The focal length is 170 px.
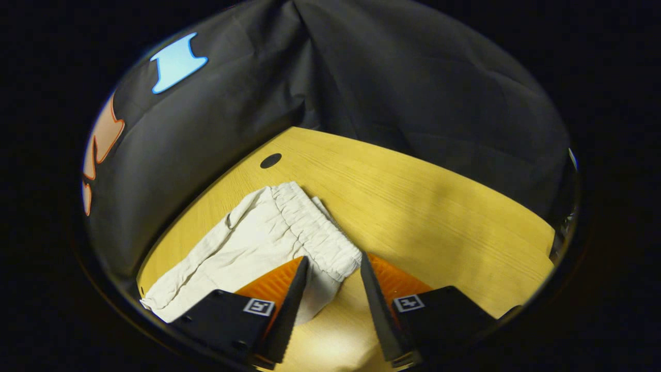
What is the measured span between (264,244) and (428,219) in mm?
179

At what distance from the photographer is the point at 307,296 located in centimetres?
11.6

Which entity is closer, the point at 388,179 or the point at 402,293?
the point at 402,293

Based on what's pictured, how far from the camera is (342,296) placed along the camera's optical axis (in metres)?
0.12

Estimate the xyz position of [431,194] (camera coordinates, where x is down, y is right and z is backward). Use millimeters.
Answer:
(6, 118, -169)

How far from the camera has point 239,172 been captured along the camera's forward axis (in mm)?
365

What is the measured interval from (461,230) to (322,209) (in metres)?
0.16

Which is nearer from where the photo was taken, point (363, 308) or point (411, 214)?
point (363, 308)

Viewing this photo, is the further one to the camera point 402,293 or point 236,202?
point 236,202

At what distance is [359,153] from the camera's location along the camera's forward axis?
0.881 ft

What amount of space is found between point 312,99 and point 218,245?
543 millimetres

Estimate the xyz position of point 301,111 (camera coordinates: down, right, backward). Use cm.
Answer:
(-29.4, -9.8, -48.3)

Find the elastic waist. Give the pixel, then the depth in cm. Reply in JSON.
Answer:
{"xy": [315, 232], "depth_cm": 15.5}

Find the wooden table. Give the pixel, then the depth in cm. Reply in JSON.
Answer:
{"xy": [439, 196], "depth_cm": 16.4}

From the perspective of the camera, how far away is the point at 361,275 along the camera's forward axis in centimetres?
12.2

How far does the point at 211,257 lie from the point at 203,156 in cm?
31.2

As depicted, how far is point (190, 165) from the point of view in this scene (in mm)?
308

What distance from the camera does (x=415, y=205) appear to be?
166mm

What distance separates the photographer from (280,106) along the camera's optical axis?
16.73 inches
